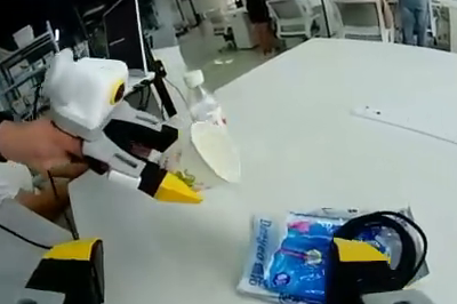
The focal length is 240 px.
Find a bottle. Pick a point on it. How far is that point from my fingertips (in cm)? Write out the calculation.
Where the fingertips would meet: pixel (227, 233), depth ≈ 12.8 cm
Bottle: pixel (205, 108), depth ≈ 38.9 cm
Forward = object depth − fingertip depth = 38.9 − 12.8 = 26.1 cm
Right of the fingertips ≈ -1.6 cm
Down from the fingertips ≈ -9.8 cm
Total distance = √(forward² + right² + down²) = √(26.1² + (-1.6)² + (-9.8)²) = 27.9 cm
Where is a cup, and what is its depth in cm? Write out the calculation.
Pixel: (202, 158)
Edge pixels: (192, 124), (206, 187)
Size in the image = √((206 − 192)² + (187 − 124)²) = 65 px
True size ≈ 6.5 cm
Depth = focal length × true size ÷ size in the image = 240 × 6.5 ÷ 65 = 24.0 cm
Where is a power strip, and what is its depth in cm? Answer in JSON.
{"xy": [370, 113], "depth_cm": 41.7}
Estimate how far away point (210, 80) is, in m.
3.340
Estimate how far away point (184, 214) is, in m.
0.366
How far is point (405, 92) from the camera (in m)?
0.430
